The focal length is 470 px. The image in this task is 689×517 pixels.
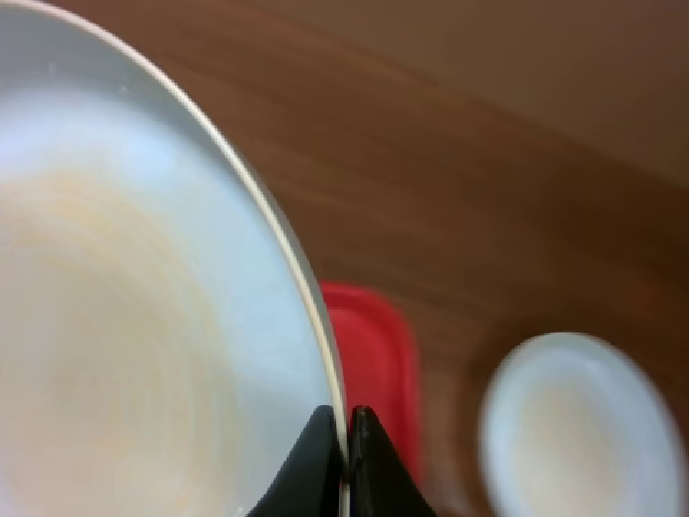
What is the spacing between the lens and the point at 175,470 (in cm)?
10.5

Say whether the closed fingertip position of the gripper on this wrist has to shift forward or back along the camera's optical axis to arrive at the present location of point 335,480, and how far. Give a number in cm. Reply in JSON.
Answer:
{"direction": "back", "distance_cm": 2.2}

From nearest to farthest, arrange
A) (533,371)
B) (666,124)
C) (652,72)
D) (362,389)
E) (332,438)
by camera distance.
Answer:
(332,438) → (362,389) → (533,371) → (652,72) → (666,124)

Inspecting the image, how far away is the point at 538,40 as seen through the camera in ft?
1.340

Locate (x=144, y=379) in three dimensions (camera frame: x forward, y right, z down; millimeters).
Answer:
(106, -46, 28)

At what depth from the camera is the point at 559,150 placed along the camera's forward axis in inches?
19.78

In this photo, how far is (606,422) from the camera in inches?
15.16

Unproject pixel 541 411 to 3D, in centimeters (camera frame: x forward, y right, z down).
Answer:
(36.7, 15.6, 12.1)

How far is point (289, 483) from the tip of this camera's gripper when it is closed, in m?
0.034

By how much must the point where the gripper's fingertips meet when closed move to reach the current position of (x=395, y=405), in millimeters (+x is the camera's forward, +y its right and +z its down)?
(233, 36, 69)

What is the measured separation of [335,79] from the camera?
1.392 feet

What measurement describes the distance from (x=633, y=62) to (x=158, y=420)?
48.4 centimetres

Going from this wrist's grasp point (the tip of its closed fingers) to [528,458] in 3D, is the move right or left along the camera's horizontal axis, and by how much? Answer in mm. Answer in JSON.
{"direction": "right", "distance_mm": 140}

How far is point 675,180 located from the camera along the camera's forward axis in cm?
54.6

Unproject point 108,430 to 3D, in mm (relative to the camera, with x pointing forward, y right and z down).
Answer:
(110, -56, 41)

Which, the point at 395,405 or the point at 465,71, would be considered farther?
the point at 465,71

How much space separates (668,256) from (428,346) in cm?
33.1

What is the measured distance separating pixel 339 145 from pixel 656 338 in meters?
0.360

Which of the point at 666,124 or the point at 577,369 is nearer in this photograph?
the point at 577,369

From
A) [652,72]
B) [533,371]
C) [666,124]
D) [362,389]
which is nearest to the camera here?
[362,389]

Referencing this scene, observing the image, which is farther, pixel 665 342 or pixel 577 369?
pixel 665 342

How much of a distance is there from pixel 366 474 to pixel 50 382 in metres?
0.090

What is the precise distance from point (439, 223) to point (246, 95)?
7.72 inches

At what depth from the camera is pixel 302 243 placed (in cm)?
35.3

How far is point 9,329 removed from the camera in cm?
11.4

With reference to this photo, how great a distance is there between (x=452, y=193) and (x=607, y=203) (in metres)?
0.200

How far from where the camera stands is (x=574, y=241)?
46.0 centimetres
